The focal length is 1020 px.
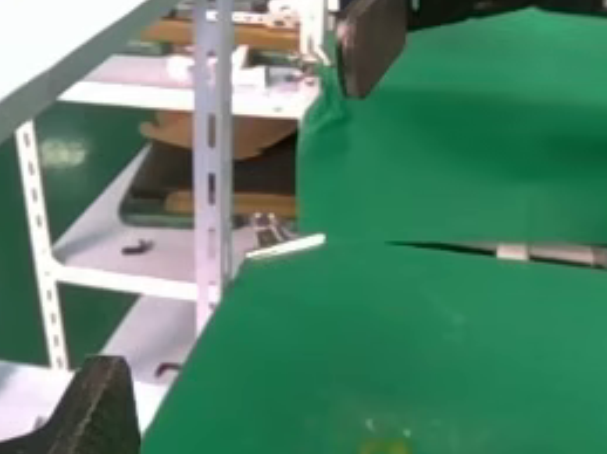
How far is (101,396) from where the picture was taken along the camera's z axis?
0.467 feet

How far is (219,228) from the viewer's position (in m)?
0.933

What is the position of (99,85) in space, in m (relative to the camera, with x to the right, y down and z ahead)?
(-0.316, -0.219, 1.662)

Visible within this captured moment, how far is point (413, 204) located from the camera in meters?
1.555

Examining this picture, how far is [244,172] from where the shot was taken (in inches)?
84.45

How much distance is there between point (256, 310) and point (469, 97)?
0.745 metres

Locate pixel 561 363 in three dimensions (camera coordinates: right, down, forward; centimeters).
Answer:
(19.8, 10.5, 76.3)

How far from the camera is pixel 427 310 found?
2.713ft

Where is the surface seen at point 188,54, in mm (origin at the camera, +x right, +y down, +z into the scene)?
(-189, -287, 1781)

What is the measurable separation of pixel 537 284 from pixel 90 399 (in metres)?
0.761

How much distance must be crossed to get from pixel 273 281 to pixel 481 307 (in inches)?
6.91

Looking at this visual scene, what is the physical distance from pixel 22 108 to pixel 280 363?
1.077 ft

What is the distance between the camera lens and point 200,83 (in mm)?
849

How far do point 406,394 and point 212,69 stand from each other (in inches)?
12.02

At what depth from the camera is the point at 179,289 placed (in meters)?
1.729

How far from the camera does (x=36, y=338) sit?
7.474ft

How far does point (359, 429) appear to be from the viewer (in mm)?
695
